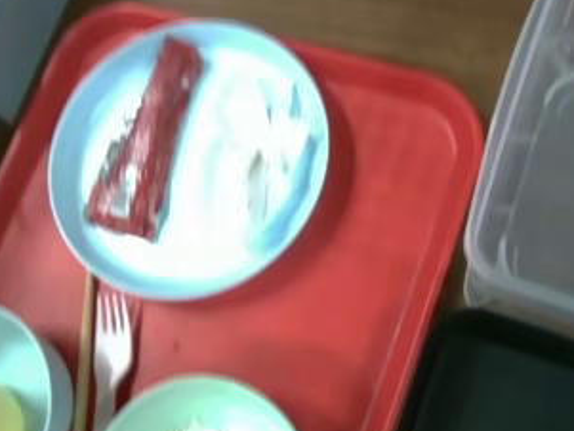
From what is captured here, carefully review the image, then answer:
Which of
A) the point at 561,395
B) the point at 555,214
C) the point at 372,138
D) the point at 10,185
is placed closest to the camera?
the point at 561,395

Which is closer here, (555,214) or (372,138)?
(555,214)

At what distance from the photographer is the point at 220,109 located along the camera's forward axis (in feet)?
1.346

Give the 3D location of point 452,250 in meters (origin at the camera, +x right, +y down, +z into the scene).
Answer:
(0.093, 0.020, 0.346)

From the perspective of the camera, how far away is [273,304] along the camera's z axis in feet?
1.228

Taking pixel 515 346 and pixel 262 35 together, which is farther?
pixel 262 35

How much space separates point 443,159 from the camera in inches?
14.90

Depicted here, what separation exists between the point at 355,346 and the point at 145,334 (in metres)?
0.131

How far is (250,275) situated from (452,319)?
11.6 cm

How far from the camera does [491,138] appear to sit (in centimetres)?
27.0

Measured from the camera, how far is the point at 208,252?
385 millimetres

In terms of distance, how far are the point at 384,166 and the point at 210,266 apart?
0.405 ft

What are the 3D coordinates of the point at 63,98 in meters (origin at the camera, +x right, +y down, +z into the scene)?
(-0.159, -0.083, 0.443)

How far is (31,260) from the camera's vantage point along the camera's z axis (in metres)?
0.414

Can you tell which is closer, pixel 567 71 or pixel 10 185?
pixel 567 71

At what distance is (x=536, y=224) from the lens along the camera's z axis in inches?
13.93

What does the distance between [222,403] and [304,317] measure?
2.78 inches

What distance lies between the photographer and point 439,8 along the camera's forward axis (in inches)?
16.18

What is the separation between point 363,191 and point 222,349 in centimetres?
13.0

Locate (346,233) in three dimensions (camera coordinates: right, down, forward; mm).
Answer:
(36, 11, 378)

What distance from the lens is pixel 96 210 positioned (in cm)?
40.6

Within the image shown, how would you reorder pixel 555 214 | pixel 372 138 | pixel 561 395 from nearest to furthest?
pixel 561 395
pixel 555 214
pixel 372 138

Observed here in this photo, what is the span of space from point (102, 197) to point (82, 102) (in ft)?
0.221
